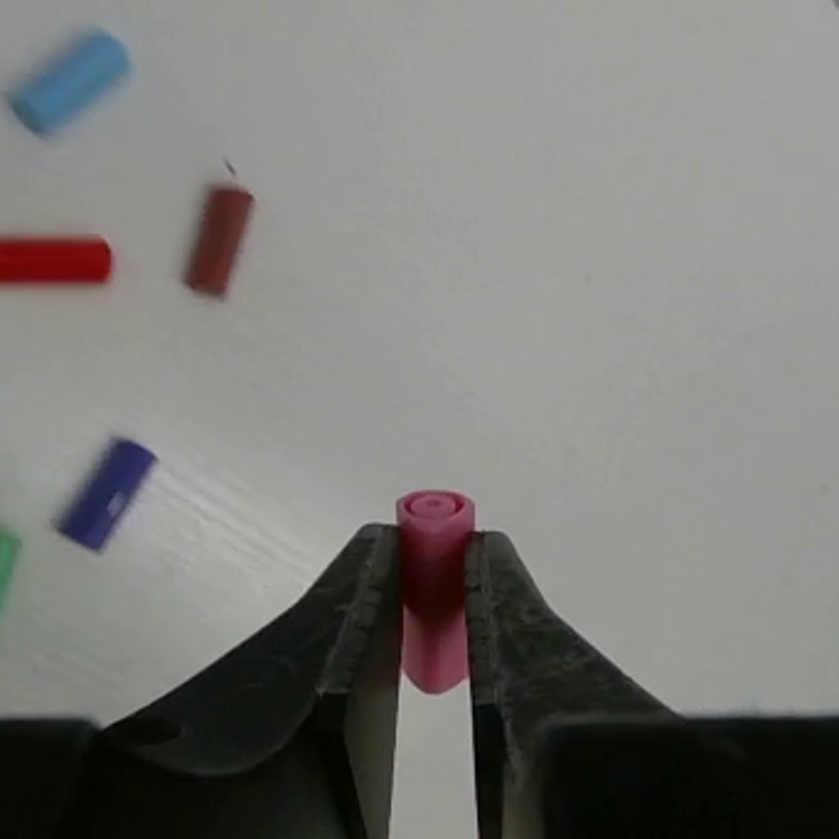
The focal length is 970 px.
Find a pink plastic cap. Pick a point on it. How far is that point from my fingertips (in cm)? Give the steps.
Where the fingertips would meet: pixel (434, 549), depth ≈ 14.9 cm
Pink plastic cap: pixel (434, 517), depth ≈ 14.0 cm
Forward = object depth - fingertip depth = 14.0 - 14.9 = -0.9 cm
Right of the fingertips ≈ 0.0 cm
Down from the fingertips ≈ -0.6 cm
Distance = √(forward² + right² + down²) = √((-0.9)² + 0.0² + (-0.6)²) = 1.1 cm
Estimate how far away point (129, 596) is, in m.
0.266
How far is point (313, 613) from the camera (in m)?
0.106
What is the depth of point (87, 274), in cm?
24.9
